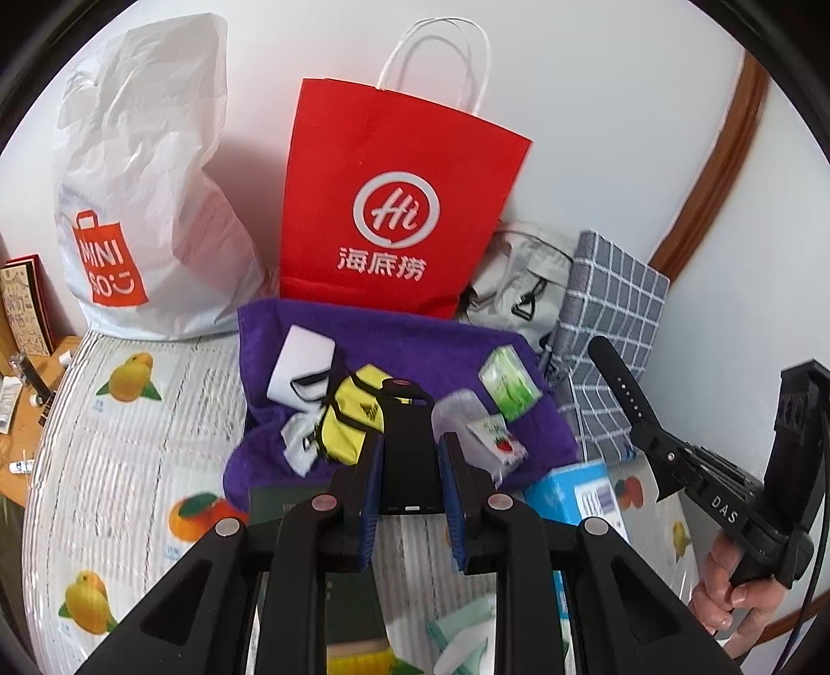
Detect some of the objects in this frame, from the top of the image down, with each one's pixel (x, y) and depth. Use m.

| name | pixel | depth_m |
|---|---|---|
| red paper bag | [393, 200] | 0.282 |
| gray plaid fabric box | [610, 293] | 0.362 |
| purple cloth | [444, 357] | 0.396 |
| green tissue pack | [503, 375] | 0.356 |
| yellow pouch | [354, 410] | 0.276 |
| blue tissue box | [571, 494] | 0.253 |
| dark green book | [355, 623] | 0.143 |

